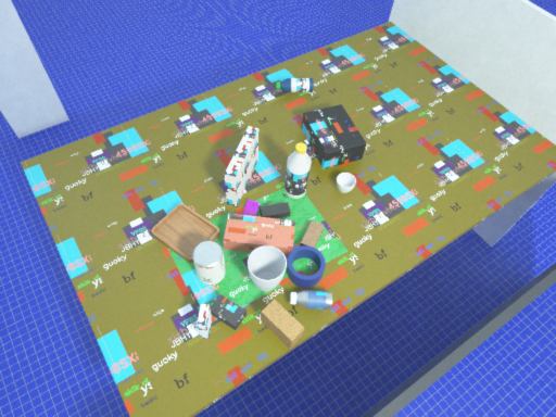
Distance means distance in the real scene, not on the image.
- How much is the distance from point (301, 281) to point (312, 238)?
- Approximately 138 mm
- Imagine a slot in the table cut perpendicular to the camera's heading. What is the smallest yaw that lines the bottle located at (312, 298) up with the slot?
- Approximately 3°
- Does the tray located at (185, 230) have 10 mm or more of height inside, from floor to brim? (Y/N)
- Y
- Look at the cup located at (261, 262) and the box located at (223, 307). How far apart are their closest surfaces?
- Approximately 64 mm
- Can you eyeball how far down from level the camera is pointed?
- Approximately 56°
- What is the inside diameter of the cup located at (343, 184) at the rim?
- Approximately 55 mm
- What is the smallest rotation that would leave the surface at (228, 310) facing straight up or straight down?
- Approximately 0°
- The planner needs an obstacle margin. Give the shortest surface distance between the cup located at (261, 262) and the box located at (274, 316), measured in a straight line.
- Approximately 32 mm
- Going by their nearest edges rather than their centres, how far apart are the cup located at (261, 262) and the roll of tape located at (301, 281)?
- Approximately 19 mm
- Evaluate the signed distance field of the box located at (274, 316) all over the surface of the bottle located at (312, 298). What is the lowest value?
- Approximately 32 mm
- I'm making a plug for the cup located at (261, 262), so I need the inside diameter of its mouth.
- Approximately 90 mm
